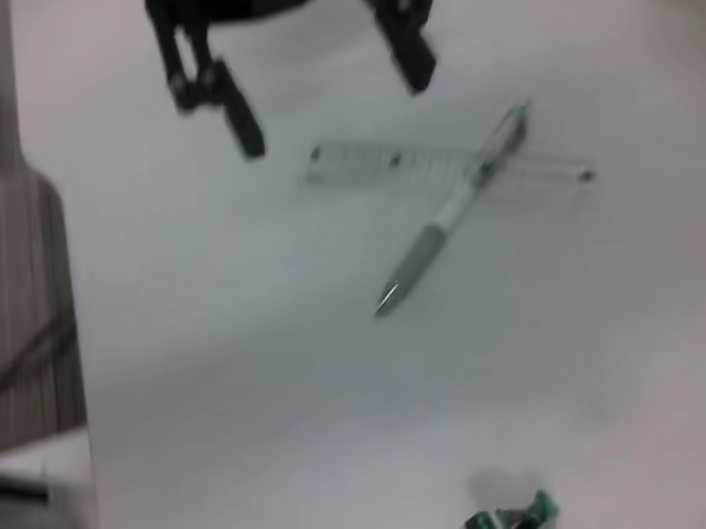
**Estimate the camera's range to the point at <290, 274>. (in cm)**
Somewhere near 35.9 cm.

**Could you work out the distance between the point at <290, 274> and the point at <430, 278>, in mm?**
~76 mm

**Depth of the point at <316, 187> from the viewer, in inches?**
Around 15.0 in.

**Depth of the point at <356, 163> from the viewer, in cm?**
Roughly 38.2 cm from the viewpoint.

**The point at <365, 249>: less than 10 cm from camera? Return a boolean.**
False

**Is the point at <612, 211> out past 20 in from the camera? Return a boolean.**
False

